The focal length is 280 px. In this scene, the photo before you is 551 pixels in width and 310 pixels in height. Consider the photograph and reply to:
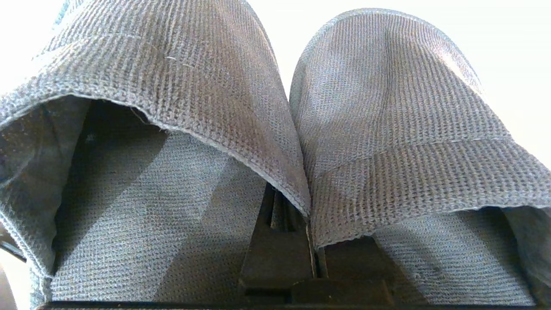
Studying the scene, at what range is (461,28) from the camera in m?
0.378

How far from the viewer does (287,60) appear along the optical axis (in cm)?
38.8

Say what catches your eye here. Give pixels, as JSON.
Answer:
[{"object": "slippers", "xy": [275, 129]}]

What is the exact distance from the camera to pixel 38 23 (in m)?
0.373

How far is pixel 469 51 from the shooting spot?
38.9cm
